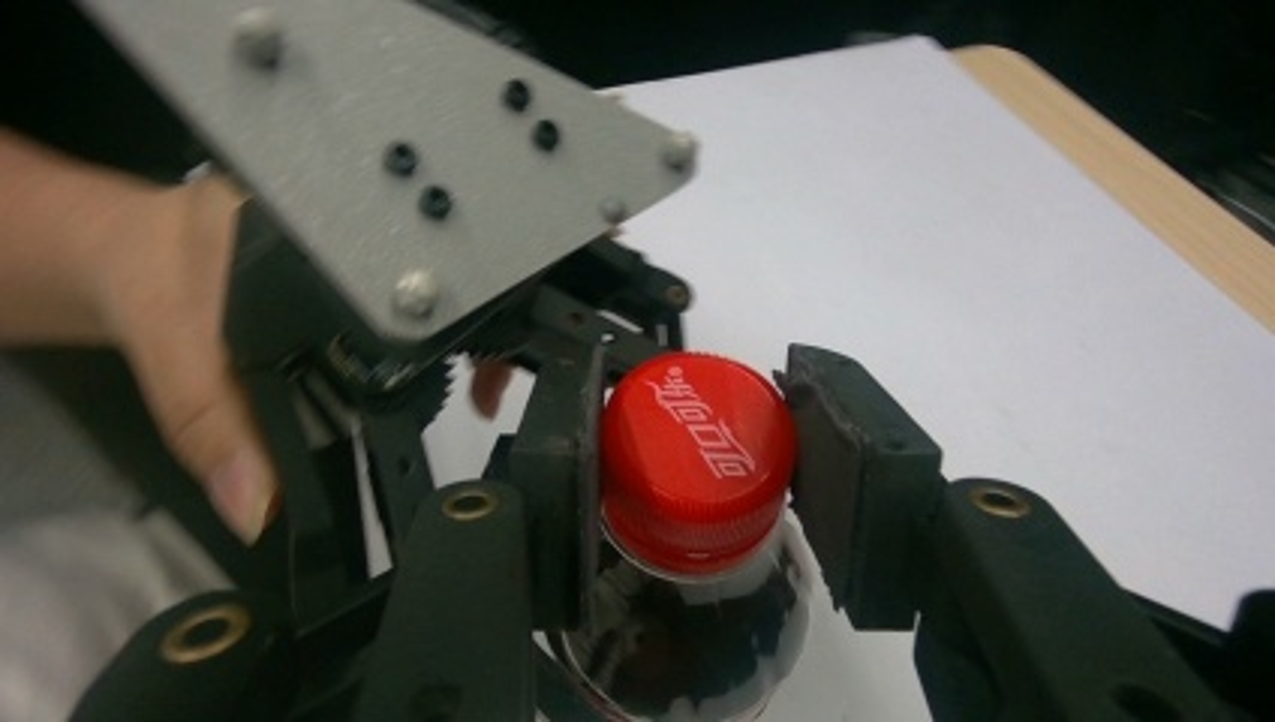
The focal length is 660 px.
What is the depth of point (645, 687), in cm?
12.6
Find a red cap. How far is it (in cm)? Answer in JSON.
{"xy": [696, 422], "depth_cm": 9.0}
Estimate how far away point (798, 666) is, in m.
0.259
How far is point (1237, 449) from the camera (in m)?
0.322
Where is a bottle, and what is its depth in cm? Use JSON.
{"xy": [684, 651], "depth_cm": 12.5}
